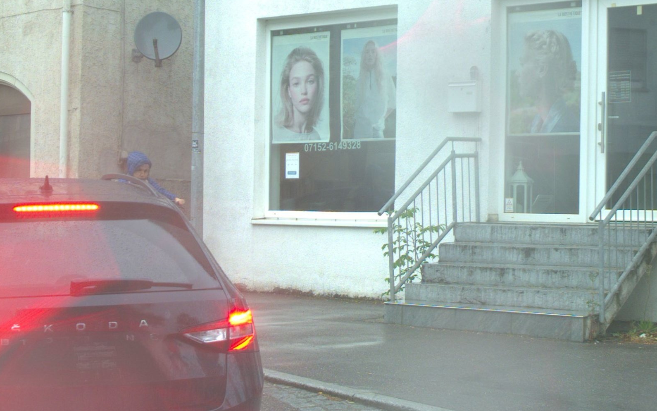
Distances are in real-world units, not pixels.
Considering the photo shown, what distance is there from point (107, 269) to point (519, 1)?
32.7ft

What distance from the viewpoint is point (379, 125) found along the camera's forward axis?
16.0 meters

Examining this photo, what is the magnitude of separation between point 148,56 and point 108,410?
15.0 m

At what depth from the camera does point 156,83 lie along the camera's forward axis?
2023cm

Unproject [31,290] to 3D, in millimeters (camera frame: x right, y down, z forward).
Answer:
(-1126, 318, 5364)

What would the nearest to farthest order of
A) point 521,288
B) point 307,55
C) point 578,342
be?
1. point 578,342
2. point 521,288
3. point 307,55

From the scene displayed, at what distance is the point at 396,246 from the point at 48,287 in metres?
10.3

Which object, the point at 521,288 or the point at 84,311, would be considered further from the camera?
the point at 521,288

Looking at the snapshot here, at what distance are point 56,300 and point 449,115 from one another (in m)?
10.0

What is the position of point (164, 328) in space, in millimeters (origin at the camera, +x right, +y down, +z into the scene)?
(-643, 476, 5546)

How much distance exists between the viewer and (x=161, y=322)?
5468 mm

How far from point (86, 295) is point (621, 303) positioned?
7.58m

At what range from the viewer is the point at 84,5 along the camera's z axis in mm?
19292

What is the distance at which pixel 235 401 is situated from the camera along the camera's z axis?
5551 mm

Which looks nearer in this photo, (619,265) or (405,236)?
(619,265)

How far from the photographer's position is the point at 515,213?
14759 millimetres

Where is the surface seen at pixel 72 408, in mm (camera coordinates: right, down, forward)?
(-974, 768, 5383)

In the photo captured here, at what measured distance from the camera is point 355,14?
16.2 metres

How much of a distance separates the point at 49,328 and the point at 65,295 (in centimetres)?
14

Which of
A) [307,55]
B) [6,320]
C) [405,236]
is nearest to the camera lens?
[6,320]

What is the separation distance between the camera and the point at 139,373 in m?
5.51

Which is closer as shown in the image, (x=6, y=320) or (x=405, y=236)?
(x=6, y=320)

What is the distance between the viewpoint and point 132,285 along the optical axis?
5.52 m
